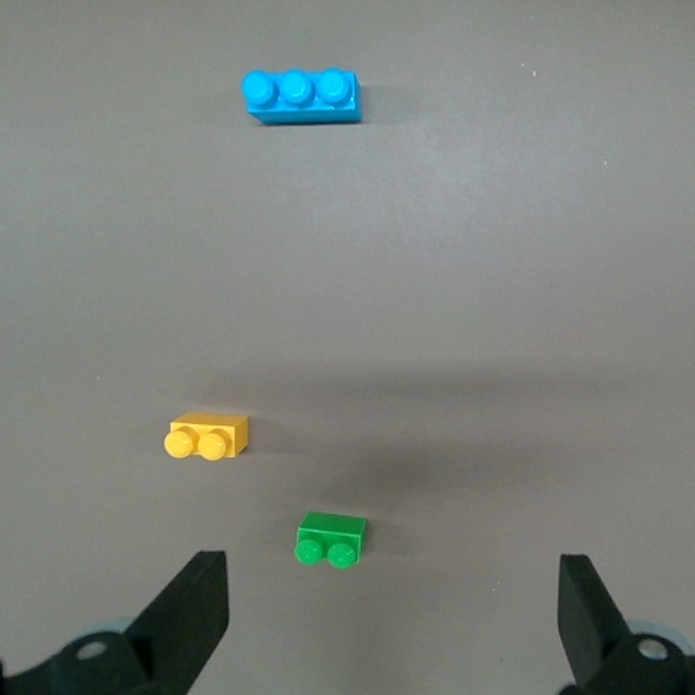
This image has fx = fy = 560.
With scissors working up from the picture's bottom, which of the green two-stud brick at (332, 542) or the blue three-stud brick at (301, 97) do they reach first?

the green two-stud brick

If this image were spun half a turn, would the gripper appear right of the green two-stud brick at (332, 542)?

no

